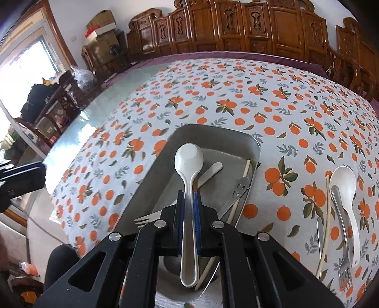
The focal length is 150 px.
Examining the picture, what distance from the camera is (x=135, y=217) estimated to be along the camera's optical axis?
0.17 meters

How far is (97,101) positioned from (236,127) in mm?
710

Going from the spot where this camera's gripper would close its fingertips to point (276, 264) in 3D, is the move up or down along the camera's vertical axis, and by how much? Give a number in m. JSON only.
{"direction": "down", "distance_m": 0.016}

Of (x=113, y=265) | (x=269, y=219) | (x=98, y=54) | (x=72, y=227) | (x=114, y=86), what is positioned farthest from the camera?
(x=98, y=54)

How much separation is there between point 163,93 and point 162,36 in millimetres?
1298

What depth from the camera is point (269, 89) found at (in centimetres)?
31.4

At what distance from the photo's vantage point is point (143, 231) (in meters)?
0.07

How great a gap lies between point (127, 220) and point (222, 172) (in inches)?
5.84

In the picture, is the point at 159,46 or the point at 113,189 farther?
the point at 159,46

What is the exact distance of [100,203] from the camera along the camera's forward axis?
0.778 feet

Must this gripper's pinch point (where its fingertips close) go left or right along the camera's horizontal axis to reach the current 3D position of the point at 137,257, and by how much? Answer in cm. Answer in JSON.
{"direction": "left", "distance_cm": 2.5}

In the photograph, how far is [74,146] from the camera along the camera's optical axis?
0.41 m

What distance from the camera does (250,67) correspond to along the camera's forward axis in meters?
0.42

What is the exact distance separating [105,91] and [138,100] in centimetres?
46.2

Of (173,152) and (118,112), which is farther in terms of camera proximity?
(118,112)

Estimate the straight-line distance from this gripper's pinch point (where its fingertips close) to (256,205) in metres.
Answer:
0.10

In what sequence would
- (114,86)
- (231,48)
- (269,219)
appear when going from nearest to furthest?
(269,219) < (114,86) < (231,48)

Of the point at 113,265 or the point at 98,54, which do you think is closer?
the point at 113,265

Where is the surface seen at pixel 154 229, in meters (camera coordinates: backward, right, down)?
(-0.073, -0.019, 0.039)

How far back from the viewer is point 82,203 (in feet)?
0.81

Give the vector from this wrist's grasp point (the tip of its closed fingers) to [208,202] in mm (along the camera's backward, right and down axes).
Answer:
(-62, 25, 22)

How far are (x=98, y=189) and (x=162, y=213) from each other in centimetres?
23.9

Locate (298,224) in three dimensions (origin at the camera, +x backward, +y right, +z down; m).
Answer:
(-0.140, 0.146, 0.085)

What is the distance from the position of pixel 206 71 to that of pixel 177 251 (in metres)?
0.54

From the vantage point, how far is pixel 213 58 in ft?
1.76

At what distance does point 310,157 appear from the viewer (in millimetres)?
185

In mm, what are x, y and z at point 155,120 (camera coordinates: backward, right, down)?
(-338, -79, -94)
